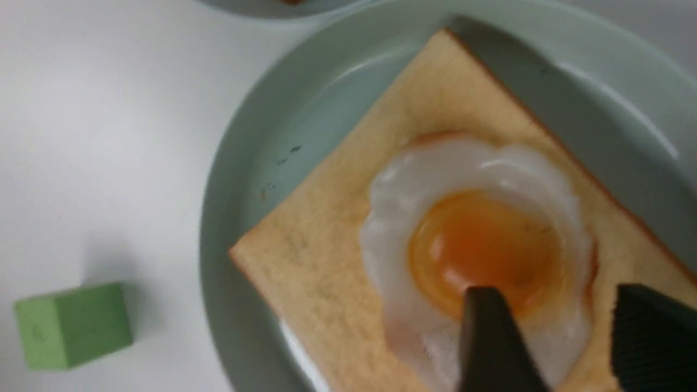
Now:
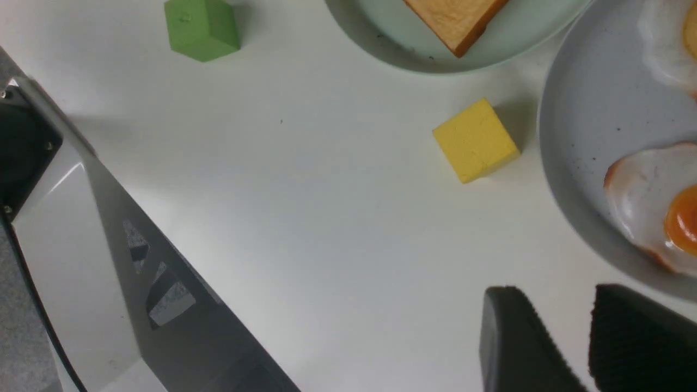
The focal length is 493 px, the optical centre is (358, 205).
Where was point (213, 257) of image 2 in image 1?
out of view
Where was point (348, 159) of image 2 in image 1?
out of view
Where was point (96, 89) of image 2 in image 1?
out of view
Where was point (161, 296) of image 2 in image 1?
out of view
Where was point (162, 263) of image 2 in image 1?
out of view
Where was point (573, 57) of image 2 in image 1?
out of view
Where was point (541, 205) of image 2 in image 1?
out of view
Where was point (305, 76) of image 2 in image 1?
out of view
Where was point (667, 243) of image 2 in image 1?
out of view
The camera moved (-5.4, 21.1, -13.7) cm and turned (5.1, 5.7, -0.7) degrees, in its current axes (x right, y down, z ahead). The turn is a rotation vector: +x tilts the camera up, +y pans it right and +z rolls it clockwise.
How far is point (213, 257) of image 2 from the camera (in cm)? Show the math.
Same point in image 1: out of view, so can't triangulate
Depth by eye ~ 37.9 cm
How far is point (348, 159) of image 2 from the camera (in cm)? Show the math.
Same point in image 1: out of view, so can't triangulate
Depth by eye ~ 33.8 cm
